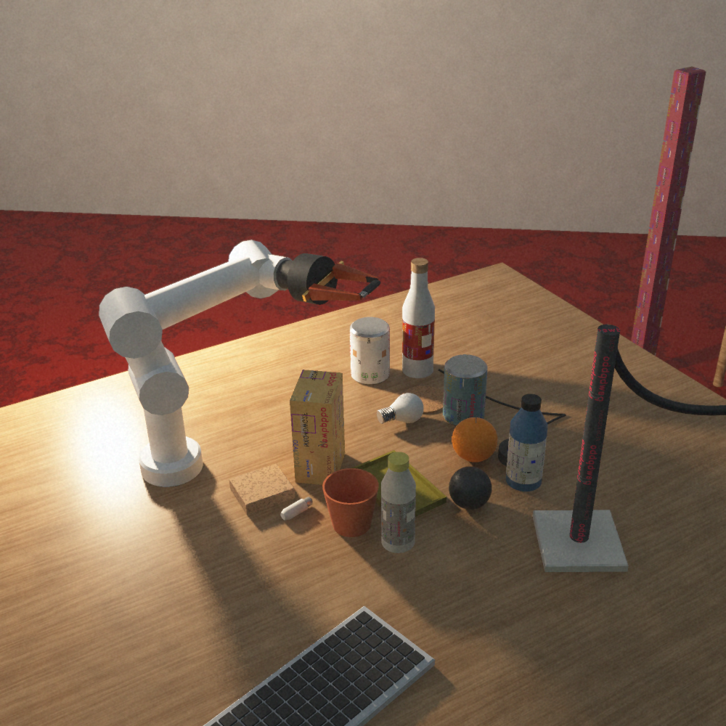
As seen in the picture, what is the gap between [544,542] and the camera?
4.491 feet

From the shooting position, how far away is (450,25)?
11.293 feet

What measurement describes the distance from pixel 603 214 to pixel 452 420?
237.2 centimetres

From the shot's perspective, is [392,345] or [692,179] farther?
[692,179]

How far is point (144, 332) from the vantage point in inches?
53.60

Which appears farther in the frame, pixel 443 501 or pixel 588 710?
pixel 443 501

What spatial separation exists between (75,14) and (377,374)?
2566 mm

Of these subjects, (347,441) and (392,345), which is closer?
(347,441)

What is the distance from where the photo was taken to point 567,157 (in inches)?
143.61

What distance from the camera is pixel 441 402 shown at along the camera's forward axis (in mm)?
1698

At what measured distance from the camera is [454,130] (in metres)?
3.648

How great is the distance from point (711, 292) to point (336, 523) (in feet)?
7.805

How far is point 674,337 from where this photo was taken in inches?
121.25

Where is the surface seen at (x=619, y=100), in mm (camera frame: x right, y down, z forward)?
(966, -987, 3508)

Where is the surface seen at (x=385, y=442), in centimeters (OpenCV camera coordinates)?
(3.8, 13.7, 160.6)

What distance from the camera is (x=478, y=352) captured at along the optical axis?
1.852 m

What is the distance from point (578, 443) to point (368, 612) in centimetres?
53.0
